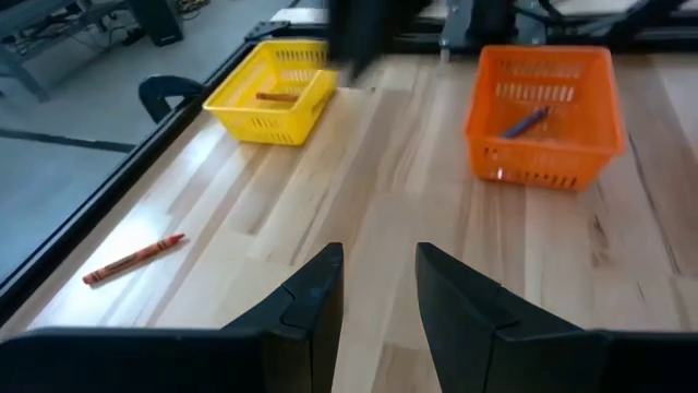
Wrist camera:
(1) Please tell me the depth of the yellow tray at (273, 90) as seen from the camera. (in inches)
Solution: 19 inches
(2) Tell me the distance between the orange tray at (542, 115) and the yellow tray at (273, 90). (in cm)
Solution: 33 centimetres
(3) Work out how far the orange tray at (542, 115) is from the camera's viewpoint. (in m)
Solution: 0.36 metres
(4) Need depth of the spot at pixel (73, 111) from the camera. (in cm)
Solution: 247 centimetres
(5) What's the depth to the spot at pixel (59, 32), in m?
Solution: 2.95 metres
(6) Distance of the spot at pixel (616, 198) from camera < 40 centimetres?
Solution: yes
